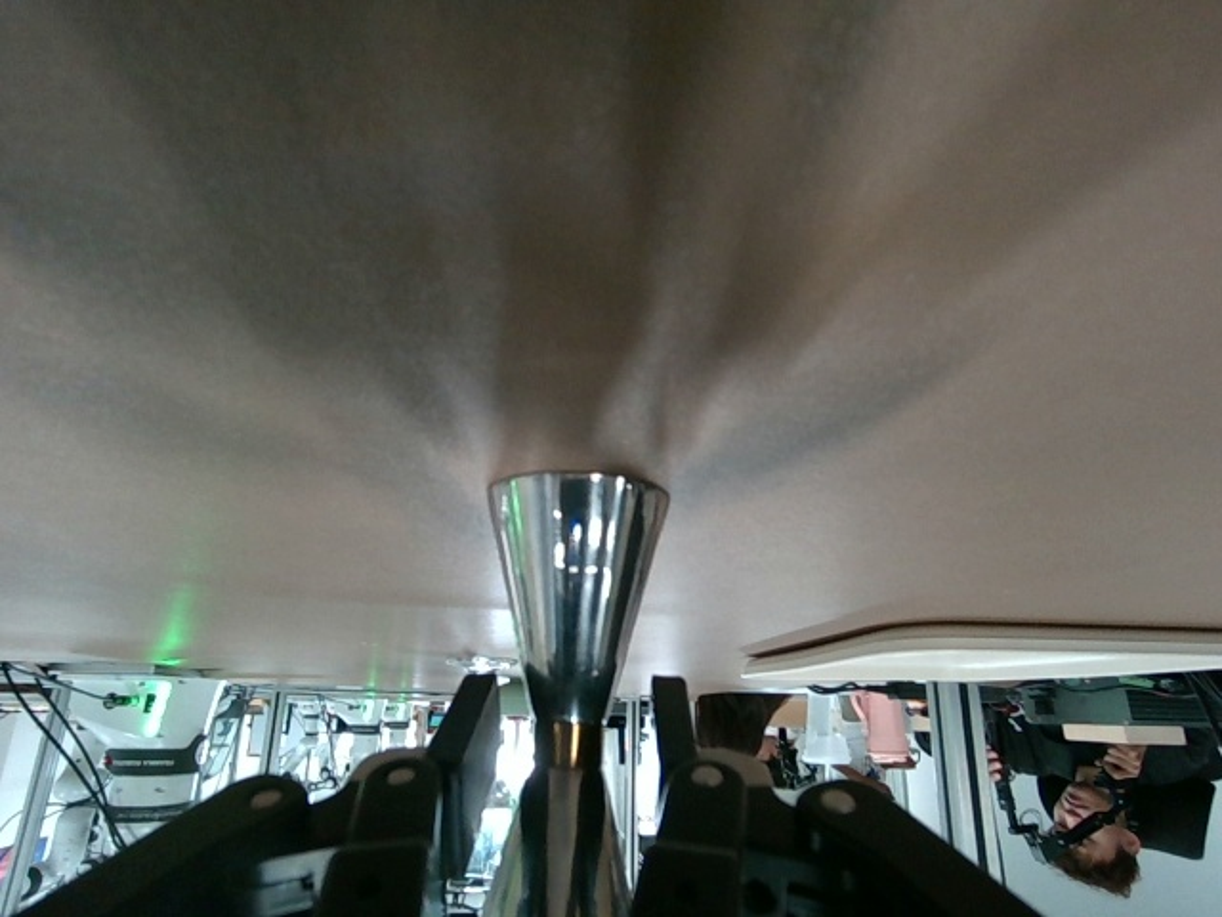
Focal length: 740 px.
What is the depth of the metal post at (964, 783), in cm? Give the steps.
Physical span ~ 4.6 cm
Endpoints: (940, 787), (987, 781)
Apparent span = sqrt((987 - 940)**2 + (787 - 781)**2) = 47 px
Depth = focal length * physical span / apparent span = 740 * 4.6 / 47 = 72.4 cm
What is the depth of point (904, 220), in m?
0.07
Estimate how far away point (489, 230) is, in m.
0.07
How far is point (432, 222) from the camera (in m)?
0.07
